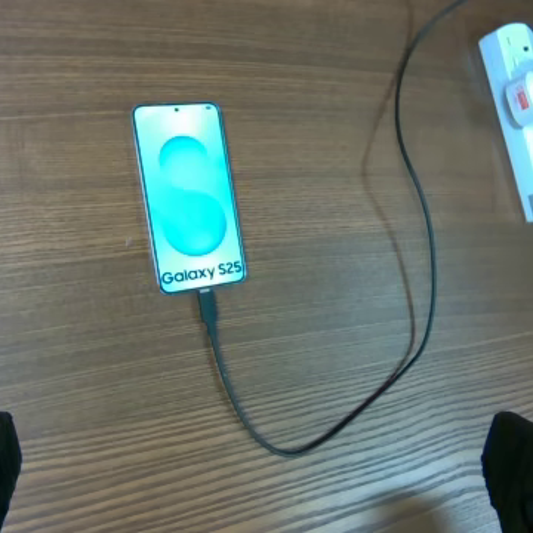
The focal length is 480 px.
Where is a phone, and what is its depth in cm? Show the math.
Position in the image: (197, 250)
Edges: (174, 104), (203, 286)
Size in the image = sqrt((203 - 174)^2 + (286 - 104)^2) = 184 px
Physical size ≈ 14.3 cm
Distance = focal length * physical size / size in the image = 480 * 14.3 / 184 = 37.3 cm
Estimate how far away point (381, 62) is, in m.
0.458
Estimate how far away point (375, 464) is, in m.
0.430
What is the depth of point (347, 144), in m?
0.439
